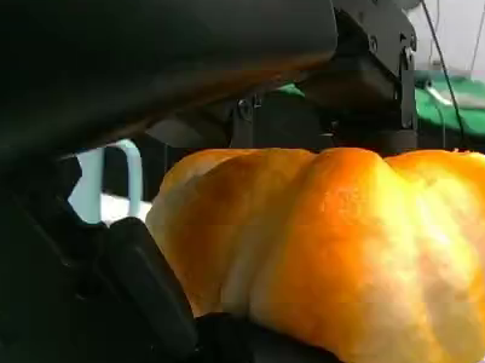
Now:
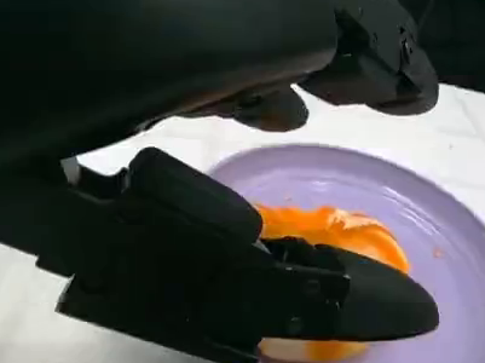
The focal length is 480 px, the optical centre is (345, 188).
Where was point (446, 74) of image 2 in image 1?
hidden
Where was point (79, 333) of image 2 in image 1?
out of view
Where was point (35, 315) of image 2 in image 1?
out of view
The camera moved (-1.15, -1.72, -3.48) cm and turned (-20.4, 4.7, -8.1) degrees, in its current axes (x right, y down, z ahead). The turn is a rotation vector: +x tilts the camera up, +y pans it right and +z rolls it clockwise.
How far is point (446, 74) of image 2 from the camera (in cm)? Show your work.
Match in image 1: hidden, so can't triangulate
Depth by eye ≈ 92.8 cm
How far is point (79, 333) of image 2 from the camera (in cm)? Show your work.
Match in image 1: out of view, so can't triangulate
Depth by eye ≈ 20.3 cm
